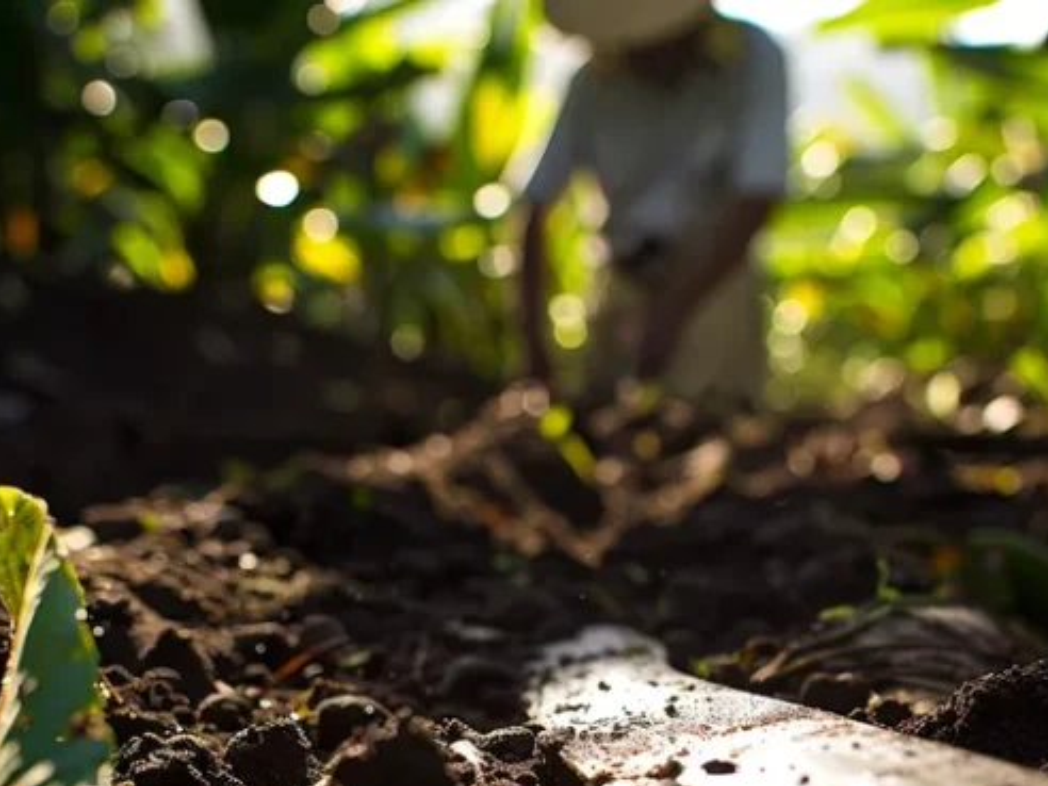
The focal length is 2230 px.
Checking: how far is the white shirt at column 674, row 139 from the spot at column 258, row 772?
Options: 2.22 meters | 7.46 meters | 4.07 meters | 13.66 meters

2.22 meters

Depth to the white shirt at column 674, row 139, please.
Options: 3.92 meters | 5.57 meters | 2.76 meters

3.92 meters

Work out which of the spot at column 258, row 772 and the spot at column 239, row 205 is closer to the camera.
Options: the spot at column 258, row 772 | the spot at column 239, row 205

the spot at column 258, row 772

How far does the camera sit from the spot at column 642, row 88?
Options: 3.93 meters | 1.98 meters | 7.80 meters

3.93 meters

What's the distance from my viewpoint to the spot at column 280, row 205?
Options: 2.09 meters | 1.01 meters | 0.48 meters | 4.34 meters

4.34 meters

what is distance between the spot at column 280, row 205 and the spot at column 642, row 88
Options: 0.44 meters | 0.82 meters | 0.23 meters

0.82 meters

